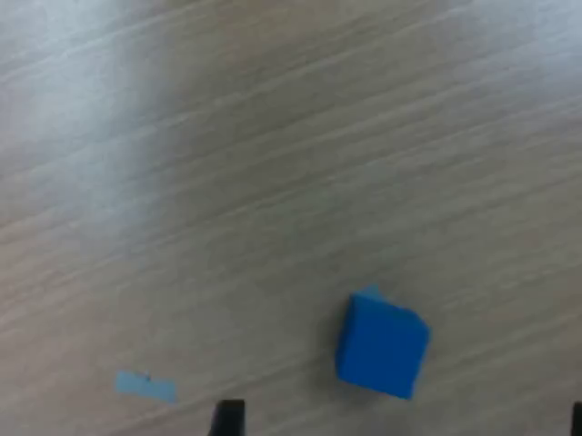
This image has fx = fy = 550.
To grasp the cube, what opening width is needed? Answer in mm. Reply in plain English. Close to 29 mm.
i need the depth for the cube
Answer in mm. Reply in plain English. About 187 mm from the camera.
